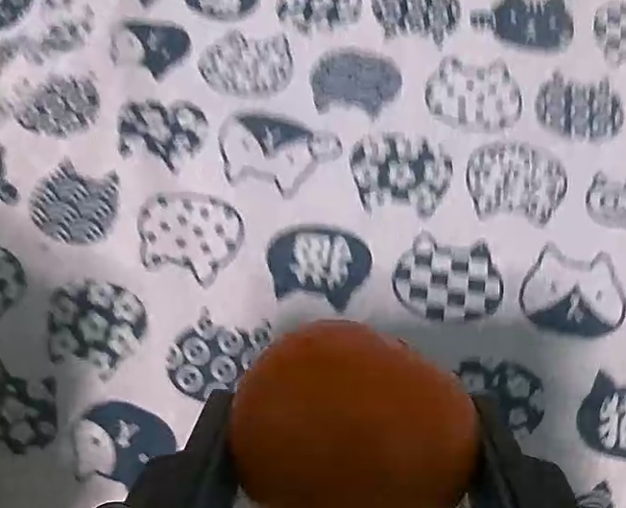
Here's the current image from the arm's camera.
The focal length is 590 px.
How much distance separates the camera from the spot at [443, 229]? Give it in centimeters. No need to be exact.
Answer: 23cm.
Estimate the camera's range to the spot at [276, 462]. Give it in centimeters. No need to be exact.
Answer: 10cm.
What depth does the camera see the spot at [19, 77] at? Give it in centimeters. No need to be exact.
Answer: 27cm.
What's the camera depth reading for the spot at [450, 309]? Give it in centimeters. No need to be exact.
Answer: 21cm.
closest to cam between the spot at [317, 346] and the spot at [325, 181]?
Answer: The spot at [317, 346].
